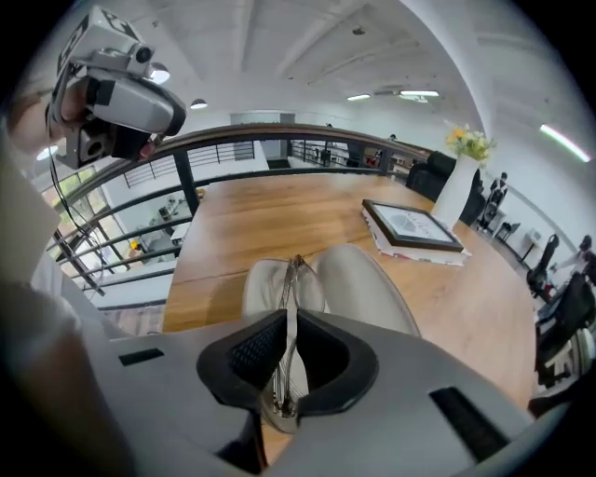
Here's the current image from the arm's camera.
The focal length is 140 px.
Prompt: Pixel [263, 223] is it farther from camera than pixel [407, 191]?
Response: no

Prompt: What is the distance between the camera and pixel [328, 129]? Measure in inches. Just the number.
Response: 24.8

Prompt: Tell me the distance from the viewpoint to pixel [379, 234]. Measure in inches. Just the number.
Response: 10.2

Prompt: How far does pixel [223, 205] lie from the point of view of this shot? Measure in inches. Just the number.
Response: 14.4

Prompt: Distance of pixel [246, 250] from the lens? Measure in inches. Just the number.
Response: 9.4

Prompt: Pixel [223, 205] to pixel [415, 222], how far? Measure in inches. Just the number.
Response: 19.3

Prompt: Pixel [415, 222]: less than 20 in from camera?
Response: yes

